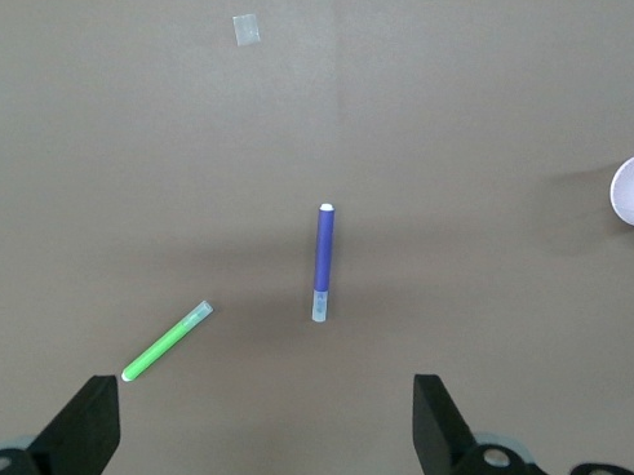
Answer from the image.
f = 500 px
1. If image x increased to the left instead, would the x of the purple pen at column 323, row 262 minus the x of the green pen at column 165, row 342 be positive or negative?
negative
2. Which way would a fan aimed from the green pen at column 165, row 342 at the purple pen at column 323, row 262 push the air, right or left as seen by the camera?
right
